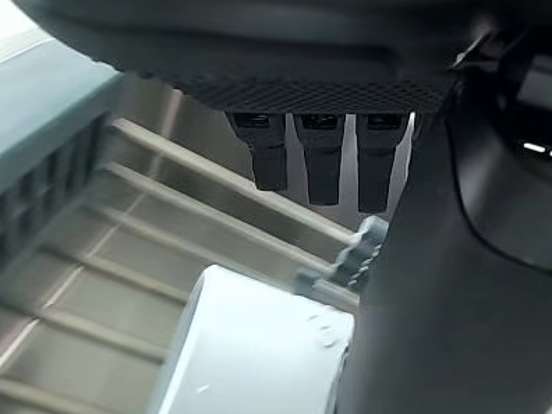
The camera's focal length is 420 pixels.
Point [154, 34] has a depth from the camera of 0.057 meters.
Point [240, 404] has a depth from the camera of 0.137 meters.
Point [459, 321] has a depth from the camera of 0.059 meters.
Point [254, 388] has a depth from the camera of 0.139 meters.
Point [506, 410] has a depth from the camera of 0.065 meters.
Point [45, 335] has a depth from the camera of 0.211 meters.
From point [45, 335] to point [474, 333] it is 0.203 meters.
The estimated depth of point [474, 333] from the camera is 0.059 meters.
